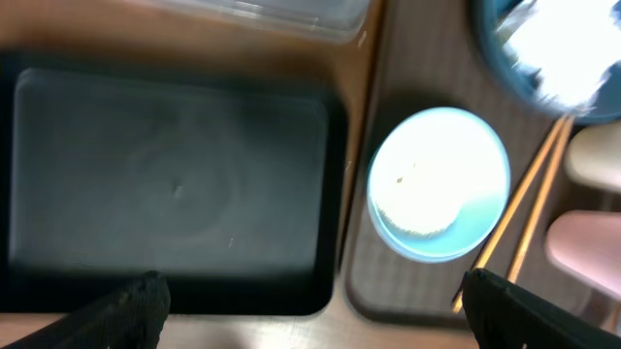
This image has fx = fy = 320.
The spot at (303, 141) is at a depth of 279 millimeters.
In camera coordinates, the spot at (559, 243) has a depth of 310 millimeters.
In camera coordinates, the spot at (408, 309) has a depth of 307 millimeters.
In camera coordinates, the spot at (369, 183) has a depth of 252 millimeters.
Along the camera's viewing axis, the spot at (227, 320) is 280 millimeters out.
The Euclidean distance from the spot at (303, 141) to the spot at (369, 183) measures 70 millimeters.
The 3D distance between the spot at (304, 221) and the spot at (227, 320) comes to 111 millimeters.
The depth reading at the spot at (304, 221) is 285 millimeters.
